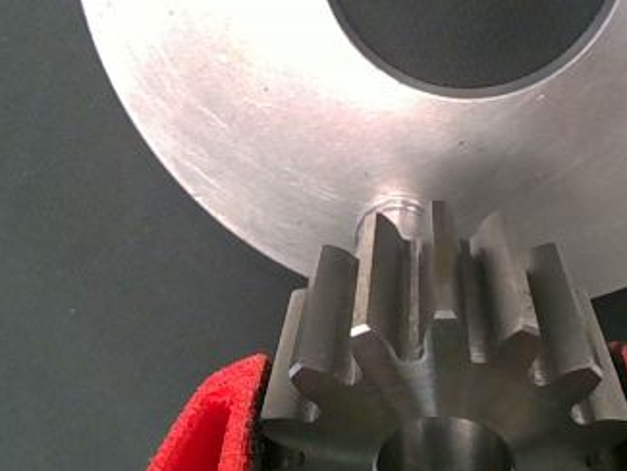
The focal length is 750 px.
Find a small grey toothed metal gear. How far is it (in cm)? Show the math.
Location: (448, 415)
Opposite edges: (276, 353), (618, 441)
Apparent span = √((618 - 276)² + (441 - 353)²) = 353 px
Real span ≈ 4.0 cm
Depth = focal length · real span / apparent span = 750 · 4.0 / 353 = 8.5 cm
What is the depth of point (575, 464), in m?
0.083
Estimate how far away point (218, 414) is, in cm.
8.3
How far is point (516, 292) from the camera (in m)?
0.080
